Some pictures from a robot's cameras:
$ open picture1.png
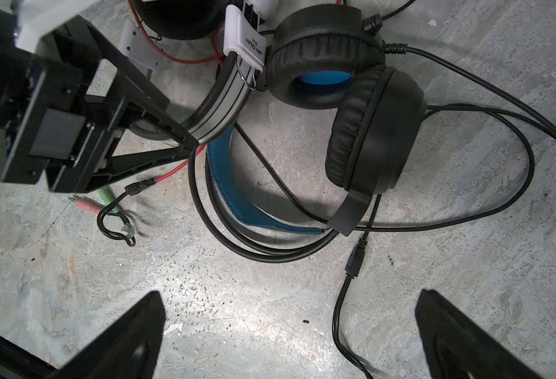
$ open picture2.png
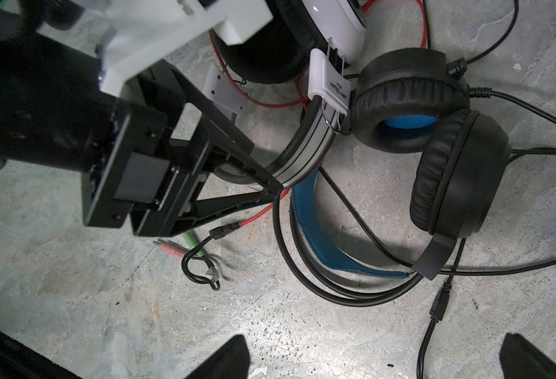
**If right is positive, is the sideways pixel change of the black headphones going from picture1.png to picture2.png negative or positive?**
positive

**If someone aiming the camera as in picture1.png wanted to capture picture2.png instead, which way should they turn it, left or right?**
left

